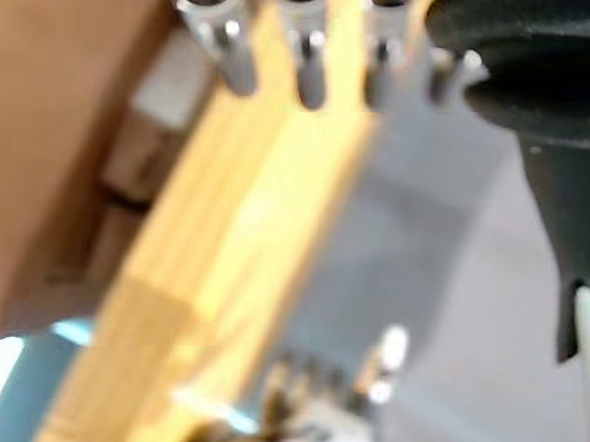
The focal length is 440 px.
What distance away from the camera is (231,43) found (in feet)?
0.433

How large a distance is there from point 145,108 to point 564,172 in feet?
1.413

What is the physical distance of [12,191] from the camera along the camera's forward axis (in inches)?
17.35

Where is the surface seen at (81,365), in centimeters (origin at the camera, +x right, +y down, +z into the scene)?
(-12.1, 8.2, 26.6)

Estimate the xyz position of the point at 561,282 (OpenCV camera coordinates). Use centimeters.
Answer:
(5.5, 1.3, 8.9)

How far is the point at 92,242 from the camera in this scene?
48.1 centimetres

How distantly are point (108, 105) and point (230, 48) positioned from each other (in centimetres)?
34.4

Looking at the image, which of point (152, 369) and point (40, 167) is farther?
point (40, 167)

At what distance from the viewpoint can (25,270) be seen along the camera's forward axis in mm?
440

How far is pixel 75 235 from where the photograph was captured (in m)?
0.460

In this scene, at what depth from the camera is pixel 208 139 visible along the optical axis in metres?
0.262

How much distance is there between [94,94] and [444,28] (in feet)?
1.414

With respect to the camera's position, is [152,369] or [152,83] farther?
[152,83]

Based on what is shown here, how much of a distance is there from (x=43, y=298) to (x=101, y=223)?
0.088 m

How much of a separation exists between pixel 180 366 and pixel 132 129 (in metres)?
0.257

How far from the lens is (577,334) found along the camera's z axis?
9.5cm

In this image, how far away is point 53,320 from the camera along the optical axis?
482mm

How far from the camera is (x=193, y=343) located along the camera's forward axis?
0.290 meters

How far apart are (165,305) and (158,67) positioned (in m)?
0.277

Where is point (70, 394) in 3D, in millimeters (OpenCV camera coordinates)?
(-126, 98, 265)
